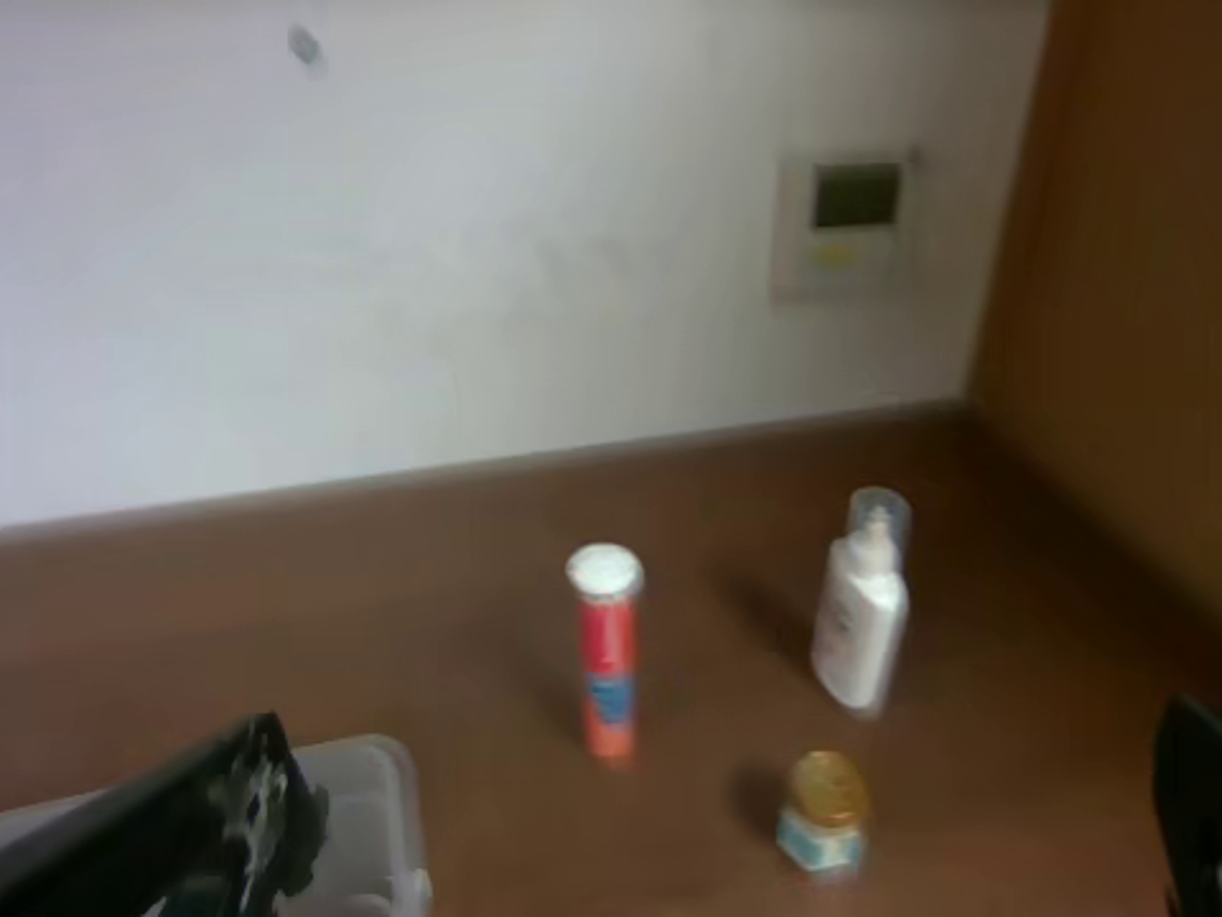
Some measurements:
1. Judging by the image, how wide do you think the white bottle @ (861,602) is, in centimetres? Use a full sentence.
For the white bottle @ (861,602), the width is 5.0 cm.
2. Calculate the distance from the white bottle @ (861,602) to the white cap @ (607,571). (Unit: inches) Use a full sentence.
From the white bottle @ (861,602) to the white cap @ (607,571) it is 6.1 in.
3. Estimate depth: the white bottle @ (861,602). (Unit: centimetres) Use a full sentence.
The camera sees the white bottle @ (861,602) at a depth of 47.2 cm.
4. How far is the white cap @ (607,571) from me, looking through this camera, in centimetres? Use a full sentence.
The z-distance from the camera to the white cap @ (607,571) is 40.7 cm.
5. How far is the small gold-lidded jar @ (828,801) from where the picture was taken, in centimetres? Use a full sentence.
The z-distance from the camera to the small gold-lidded jar @ (828,801) is 40.5 cm.
